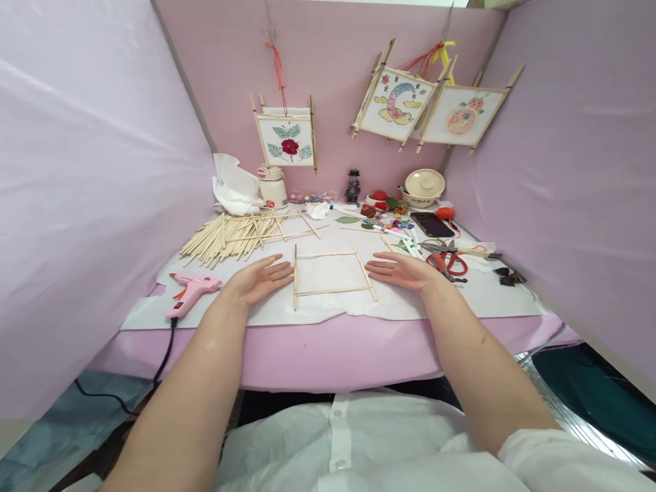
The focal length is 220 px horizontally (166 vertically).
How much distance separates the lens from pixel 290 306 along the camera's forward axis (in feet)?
1.346

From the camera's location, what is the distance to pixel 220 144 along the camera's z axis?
0.704m

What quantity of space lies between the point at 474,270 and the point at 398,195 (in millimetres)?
494

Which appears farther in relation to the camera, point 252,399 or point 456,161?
point 456,161

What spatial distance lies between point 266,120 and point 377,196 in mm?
456

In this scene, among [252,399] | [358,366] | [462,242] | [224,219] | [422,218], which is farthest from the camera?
[422,218]

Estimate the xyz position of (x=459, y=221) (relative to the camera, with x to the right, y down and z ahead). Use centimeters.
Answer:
(42.5, -10.6, 69.5)

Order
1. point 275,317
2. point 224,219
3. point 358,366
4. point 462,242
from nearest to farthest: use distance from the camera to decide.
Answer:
point 358,366
point 275,317
point 462,242
point 224,219

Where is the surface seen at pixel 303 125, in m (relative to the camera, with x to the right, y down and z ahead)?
(-0.058, -0.392, 0.538)

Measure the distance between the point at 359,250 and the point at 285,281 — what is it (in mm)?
214

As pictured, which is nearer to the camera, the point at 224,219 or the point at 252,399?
the point at 252,399

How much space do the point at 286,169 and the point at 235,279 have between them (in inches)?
22.47

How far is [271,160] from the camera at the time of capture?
602mm

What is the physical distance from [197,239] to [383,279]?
50.1 cm

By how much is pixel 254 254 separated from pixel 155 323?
24.8cm

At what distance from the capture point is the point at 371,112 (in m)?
0.518

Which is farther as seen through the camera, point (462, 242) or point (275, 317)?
point (462, 242)

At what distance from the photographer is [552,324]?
0.434 meters

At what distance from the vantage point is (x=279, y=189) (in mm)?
735

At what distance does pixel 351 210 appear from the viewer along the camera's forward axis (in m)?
0.773

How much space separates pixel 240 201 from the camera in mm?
714

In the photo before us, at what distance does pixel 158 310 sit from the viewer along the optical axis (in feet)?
1.360

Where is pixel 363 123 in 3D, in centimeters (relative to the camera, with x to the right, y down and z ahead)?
(8.9, -40.1, 53.9)
